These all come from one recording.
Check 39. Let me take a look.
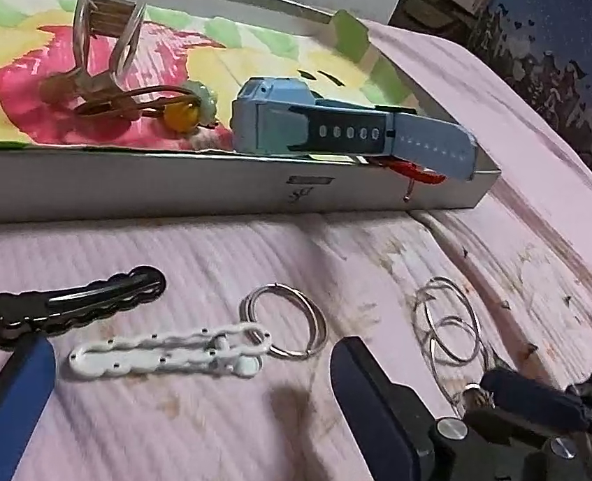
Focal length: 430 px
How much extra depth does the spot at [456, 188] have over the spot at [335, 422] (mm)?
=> About 137 mm.
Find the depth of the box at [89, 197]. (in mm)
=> About 134 mm.
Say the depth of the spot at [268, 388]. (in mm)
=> About 122 mm.
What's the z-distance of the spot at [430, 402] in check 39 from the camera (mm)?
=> About 156 mm.
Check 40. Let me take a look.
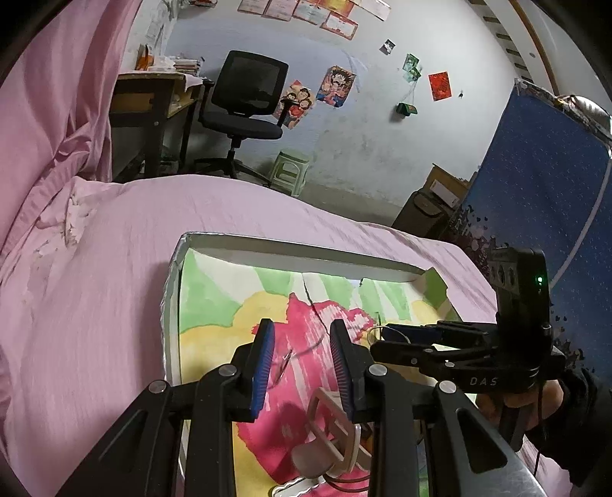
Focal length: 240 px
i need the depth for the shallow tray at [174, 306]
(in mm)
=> About 143 mm.
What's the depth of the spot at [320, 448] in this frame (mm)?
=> About 110 mm.
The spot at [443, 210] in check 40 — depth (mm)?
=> About 1324 mm.
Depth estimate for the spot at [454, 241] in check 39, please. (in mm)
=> About 242 mm.
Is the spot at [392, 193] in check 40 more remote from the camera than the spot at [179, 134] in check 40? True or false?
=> True.
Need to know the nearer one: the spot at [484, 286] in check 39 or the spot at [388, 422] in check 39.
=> The spot at [388, 422] in check 39.
